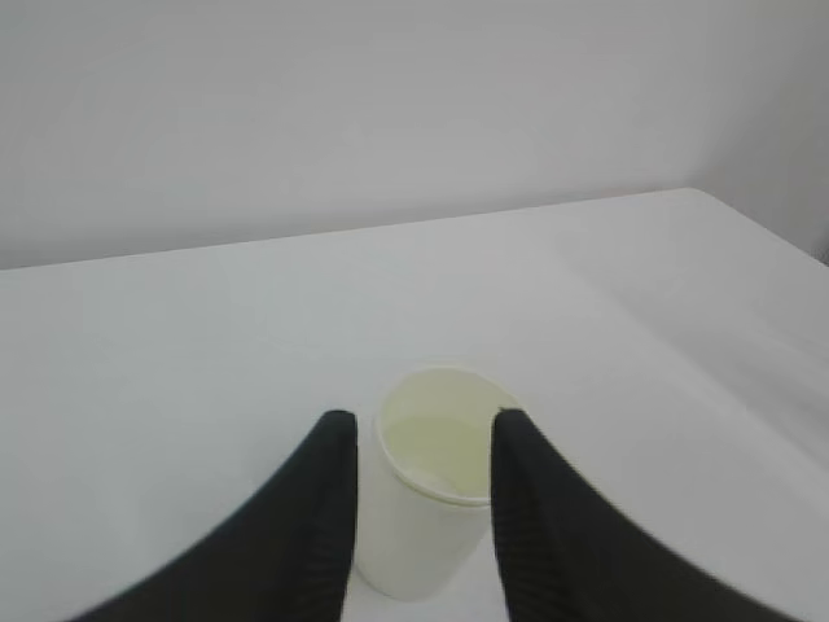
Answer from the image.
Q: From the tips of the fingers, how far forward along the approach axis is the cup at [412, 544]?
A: Approx. 10.4 centimetres.
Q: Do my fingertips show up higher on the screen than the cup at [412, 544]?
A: Yes.
